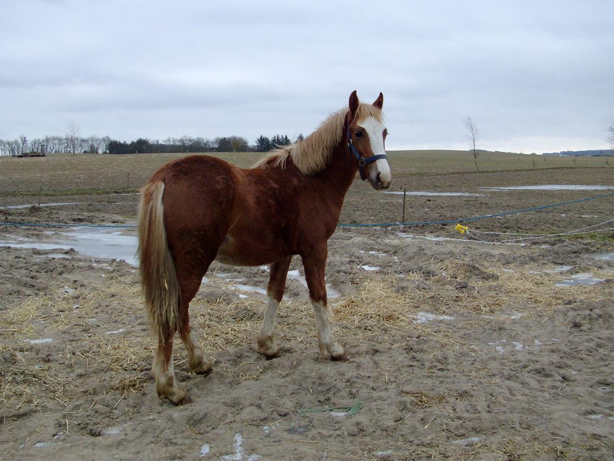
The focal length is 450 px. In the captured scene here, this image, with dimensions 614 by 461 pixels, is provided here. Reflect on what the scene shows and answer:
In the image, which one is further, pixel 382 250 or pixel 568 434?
pixel 382 250

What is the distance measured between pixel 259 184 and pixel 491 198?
16622mm

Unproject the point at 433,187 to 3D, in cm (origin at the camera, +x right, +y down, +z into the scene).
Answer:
(683, -232, 2450)

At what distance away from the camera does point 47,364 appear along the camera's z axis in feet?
12.6

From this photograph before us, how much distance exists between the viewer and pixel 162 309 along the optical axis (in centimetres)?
329

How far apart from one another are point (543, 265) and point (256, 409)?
233 inches

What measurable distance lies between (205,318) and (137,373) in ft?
4.31

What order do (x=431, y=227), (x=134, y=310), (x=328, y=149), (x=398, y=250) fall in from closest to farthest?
1. (x=328, y=149)
2. (x=134, y=310)
3. (x=398, y=250)
4. (x=431, y=227)

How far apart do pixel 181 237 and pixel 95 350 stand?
1693mm

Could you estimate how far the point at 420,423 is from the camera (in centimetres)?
306

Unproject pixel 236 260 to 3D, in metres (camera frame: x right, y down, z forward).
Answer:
(-0.61, 0.26, 3.86)

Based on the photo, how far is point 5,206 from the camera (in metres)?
15.4

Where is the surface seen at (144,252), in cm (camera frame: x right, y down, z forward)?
(-117, 16, 325)

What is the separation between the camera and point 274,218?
3.85 m

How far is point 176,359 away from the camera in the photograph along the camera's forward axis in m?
4.12

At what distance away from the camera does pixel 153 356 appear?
4118mm

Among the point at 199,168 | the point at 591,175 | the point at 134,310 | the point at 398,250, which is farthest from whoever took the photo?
the point at 591,175

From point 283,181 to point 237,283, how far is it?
2.96m

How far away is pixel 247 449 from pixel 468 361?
7.38ft

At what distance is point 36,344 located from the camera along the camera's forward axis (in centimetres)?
418

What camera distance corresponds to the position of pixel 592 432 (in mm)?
2864

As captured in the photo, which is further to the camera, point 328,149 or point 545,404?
point 328,149
